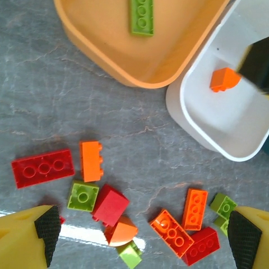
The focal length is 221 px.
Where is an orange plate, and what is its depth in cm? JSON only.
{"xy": [172, 233], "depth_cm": 32.1}
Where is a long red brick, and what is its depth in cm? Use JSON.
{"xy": [42, 168], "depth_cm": 25.4}
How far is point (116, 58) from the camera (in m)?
0.297
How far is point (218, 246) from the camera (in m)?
0.355
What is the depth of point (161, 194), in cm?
33.7
